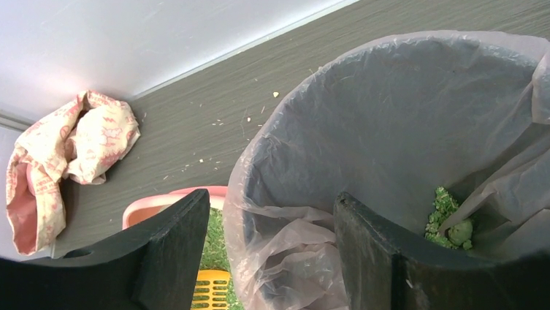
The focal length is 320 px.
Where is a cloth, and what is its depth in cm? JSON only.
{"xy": [69, 147], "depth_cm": 68.0}
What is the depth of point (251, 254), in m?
0.21
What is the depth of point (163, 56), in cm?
66.7
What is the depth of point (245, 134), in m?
0.58
